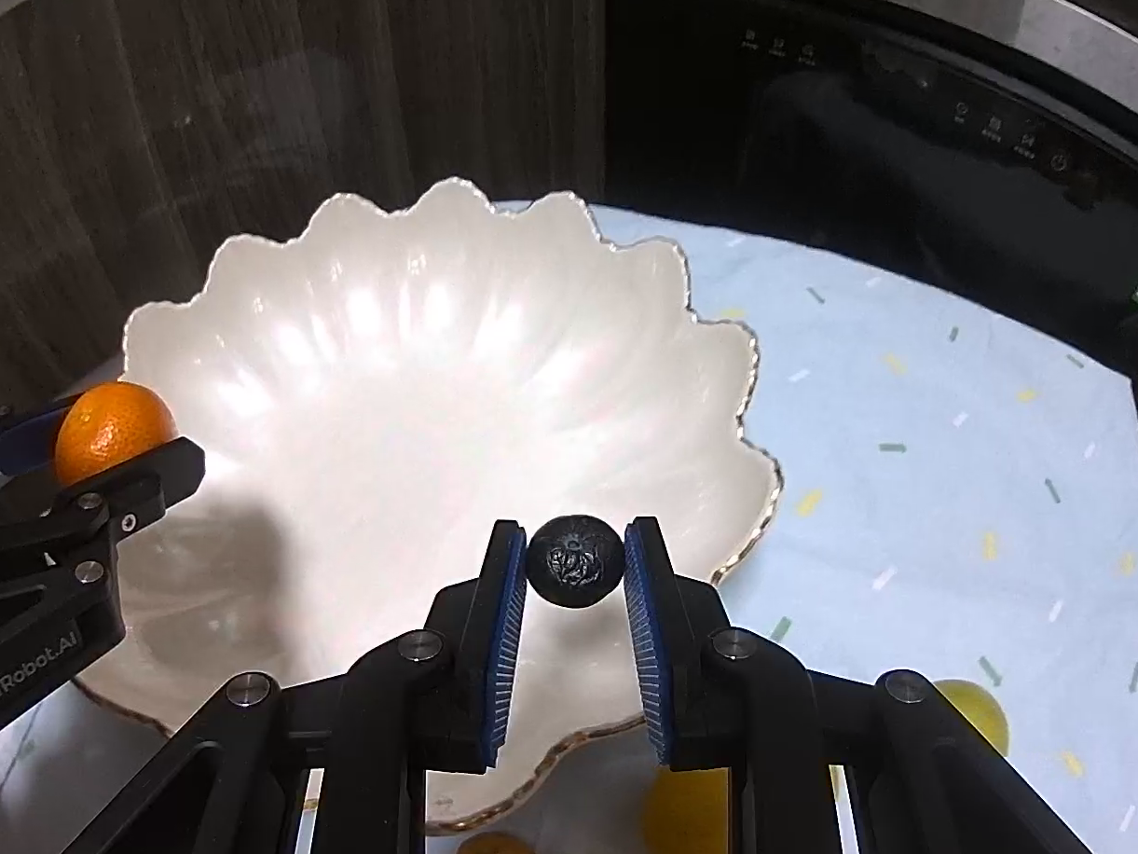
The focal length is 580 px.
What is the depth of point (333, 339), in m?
0.28
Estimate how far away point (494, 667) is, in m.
0.07
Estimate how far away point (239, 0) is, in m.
0.30
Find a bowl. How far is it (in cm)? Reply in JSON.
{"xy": [386, 384], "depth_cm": 27.5}
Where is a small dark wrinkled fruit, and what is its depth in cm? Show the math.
Location: (572, 565)
Edge pixels: (575, 516), (575, 607)
Span in pixels = 607 - 516 = 91 px
Real span: about 1.9 cm
Distance from the camera = focal length * real span / span in pixels = 580 * 1.9 / 91 = 12.1 cm
